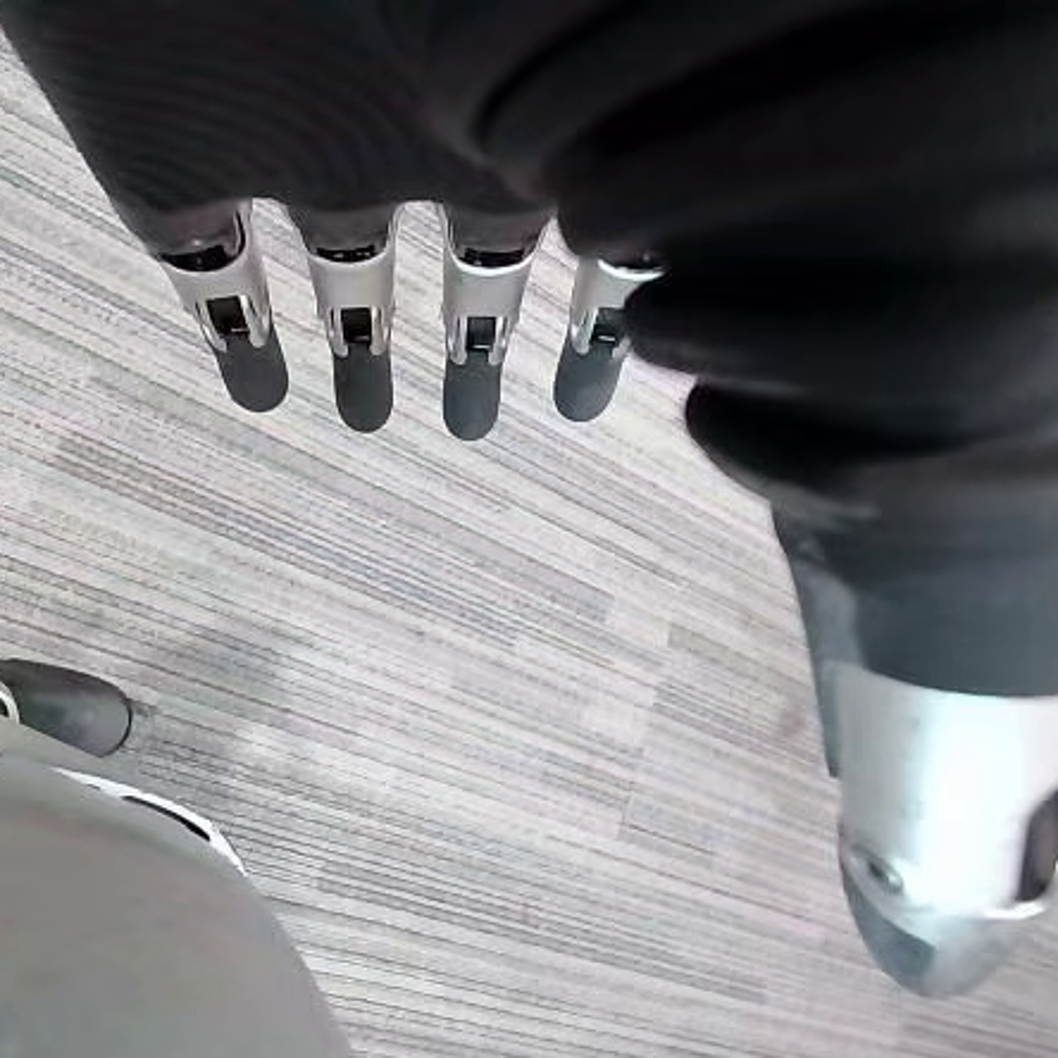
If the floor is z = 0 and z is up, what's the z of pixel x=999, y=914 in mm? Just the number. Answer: 536
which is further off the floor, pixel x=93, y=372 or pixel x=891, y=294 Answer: pixel x=891, y=294
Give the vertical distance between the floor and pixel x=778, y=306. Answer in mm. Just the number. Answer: 550
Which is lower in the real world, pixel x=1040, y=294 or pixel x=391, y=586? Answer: pixel x=391, y=586
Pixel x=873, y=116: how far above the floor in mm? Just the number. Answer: 563
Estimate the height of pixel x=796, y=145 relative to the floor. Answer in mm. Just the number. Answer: 558
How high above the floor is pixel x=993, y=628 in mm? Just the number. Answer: 552
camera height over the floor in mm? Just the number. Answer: 593
